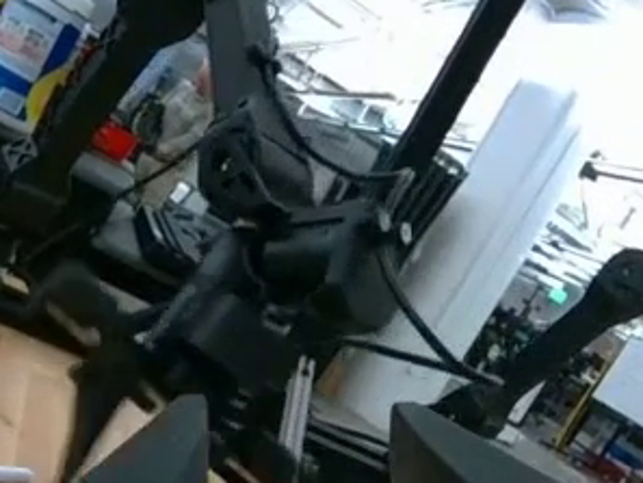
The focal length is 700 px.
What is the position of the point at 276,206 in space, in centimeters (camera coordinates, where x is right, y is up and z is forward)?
(-2.9, 2.0, 42.9)

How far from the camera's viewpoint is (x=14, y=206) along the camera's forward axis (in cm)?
69.6

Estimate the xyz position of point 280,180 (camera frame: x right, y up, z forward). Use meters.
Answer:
(-0.027, 0.037, 0.446)

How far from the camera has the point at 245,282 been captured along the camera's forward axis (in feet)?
1.379

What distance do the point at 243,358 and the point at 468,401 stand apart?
0.633 metres

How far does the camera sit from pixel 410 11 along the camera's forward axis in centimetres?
515.9

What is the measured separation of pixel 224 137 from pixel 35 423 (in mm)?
301

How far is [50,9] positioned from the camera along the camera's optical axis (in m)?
1.076

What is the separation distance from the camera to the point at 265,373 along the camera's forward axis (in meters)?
0.384

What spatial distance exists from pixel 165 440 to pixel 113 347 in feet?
1.013

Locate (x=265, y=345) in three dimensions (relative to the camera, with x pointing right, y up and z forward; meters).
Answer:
(-0.032, -0.058, 0.386)

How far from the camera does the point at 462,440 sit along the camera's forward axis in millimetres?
91

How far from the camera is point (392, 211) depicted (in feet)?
1.394

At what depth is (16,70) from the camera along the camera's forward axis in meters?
1.094

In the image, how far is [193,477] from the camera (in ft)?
0.264

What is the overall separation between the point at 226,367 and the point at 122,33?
36.7 cm
